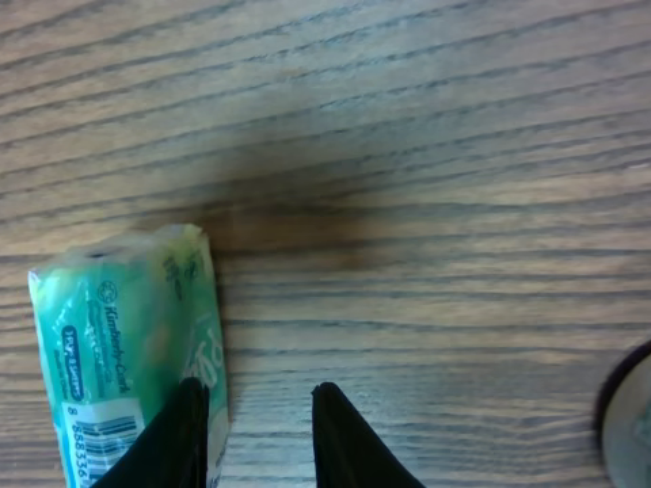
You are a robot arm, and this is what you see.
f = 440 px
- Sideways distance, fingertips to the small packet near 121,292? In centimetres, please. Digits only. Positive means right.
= -2.8
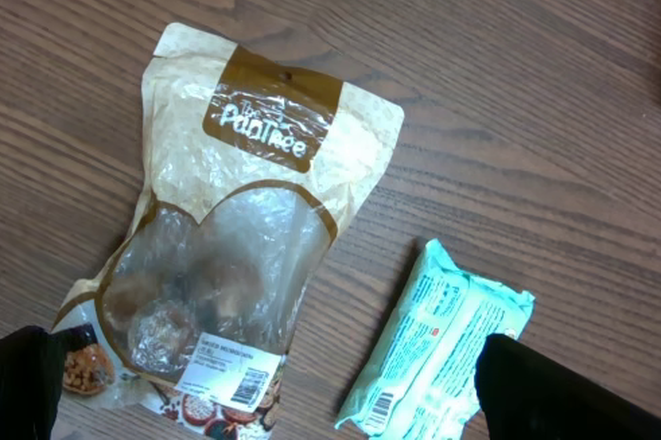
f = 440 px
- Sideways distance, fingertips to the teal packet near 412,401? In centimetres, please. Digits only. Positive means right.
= 8.9
